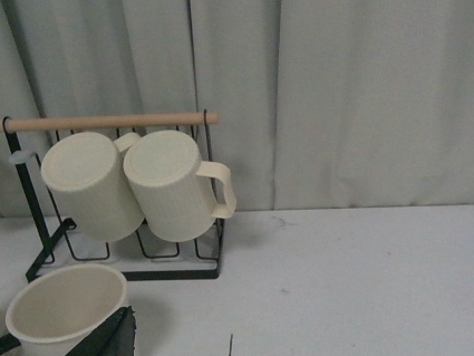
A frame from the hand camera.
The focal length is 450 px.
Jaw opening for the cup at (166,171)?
around 8.8 centimeters
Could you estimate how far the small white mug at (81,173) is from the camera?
around 42.7 centimeters
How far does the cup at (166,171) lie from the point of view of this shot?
around 42.6 centimeters
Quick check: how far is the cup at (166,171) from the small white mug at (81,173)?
around 8.2 centimeters
